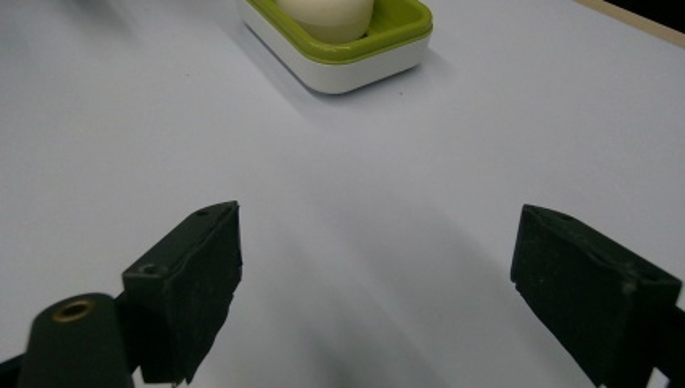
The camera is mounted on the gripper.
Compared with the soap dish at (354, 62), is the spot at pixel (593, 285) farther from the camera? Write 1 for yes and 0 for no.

0

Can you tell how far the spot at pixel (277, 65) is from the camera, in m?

roughly 0.24 m

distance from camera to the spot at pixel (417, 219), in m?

roughly 0.17 m

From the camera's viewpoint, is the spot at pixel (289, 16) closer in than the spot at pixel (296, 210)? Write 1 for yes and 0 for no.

0

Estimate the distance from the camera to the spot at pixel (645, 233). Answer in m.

roughly 0.17 m

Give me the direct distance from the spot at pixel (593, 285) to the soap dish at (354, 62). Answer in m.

roughly 0.17 m

